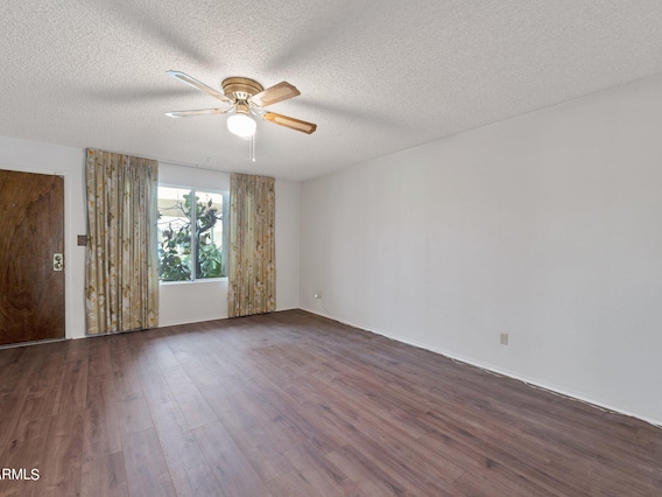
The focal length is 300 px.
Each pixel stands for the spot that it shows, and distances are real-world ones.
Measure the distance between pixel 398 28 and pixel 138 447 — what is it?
2.91m

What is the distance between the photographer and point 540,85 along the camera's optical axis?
2.28 meters

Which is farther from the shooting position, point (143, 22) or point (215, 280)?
point (215, 280)

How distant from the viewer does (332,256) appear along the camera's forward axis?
201 inches

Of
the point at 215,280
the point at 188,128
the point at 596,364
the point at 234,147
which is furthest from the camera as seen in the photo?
the point at 215,280

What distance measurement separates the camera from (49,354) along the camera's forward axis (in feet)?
10.8

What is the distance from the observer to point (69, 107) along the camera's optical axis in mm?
2641

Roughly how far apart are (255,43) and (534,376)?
3453mm

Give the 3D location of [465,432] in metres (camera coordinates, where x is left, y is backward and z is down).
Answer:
(-0.90, -2.00, 1.24)

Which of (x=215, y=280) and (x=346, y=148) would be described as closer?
(x=346, y=148)

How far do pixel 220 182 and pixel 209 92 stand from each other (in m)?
3.08

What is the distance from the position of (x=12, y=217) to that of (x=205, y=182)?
7.51ft

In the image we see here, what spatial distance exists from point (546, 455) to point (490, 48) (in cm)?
250

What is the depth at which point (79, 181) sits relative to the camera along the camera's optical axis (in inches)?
151

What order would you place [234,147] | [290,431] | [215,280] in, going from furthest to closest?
[215,280], [234,147], [290,431]

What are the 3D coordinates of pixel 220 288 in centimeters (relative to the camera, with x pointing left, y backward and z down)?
(186, -497, 68)

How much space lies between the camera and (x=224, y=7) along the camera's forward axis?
153cm

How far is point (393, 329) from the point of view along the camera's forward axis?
4.04 metres

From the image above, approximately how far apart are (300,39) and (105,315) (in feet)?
13.6

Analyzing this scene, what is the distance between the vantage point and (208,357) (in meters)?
3.25

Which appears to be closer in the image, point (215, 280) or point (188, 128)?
point (188, 128)

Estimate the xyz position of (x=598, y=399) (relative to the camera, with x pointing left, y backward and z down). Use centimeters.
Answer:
(-211, -236, 119)

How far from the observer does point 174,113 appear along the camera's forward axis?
2.26 meters
